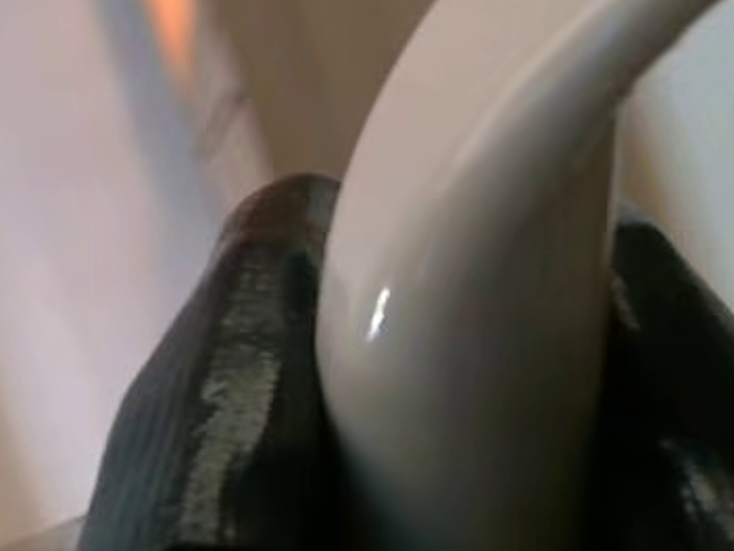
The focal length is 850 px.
Q: Range to pixel (326, 7)?
a) 89 cm b) 47 cm
A: a) 89 cm
Q: 3 cm: is pixel (584, 412) farther than that from the camera?
a) Yes b) No
A: a) Yes
Q: Tell me the distance between the camera and pixel (595, 428).
a) 7 cm b) 3 cm
A: a) 7 cm
